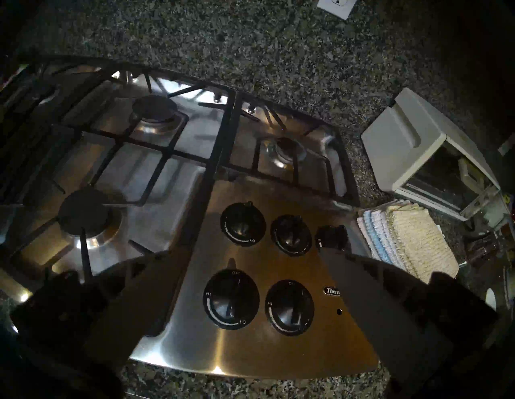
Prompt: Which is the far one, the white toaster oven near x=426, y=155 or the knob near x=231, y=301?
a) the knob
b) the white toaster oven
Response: b) the white toaster oven

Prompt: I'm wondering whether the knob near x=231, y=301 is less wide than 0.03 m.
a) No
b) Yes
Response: a) No

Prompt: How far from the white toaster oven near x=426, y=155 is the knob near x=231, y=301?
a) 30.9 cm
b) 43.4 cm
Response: b) 43.4 cm

